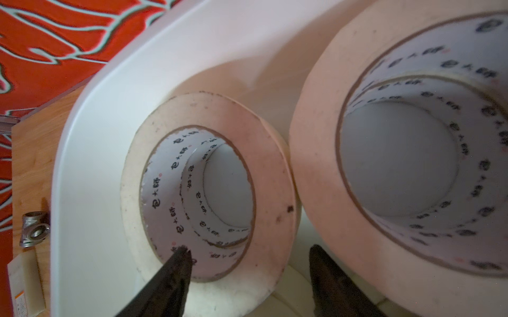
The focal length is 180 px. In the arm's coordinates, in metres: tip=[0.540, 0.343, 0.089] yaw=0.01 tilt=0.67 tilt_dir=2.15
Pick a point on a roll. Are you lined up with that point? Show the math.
Roll: at (209, 194)
Where the gripper would land if lowered straight down: (249, 256)
Gap right in the image: about -0.070 m
Gap up in the image: about 0.021 m
Image right, in the arm's axes = (cos(yaw), sin(yaw)) = (cos(0.01), sin(0.01)) = (1.000, 0.010)
Image up, in the arm's axes = (-sin(yaw), cos(yaw)) = (-0.010, 1.000)
Move = gap right * image right + gap up * image up = -0.070 * (1.000, 0.010) + 0.021 * (-0.010, 1.000) = (-0.070, 0.020) m
New position = tip + move = (0.540, 0.343) + (-0.070, 0.020) = (0.470, 0.363) m
Distance to move = sqrt((-0.070)^2 + 0.020^2) = 0.073 m
Lined up (within 0.02 m)? 0.073 >= 0.02, so no
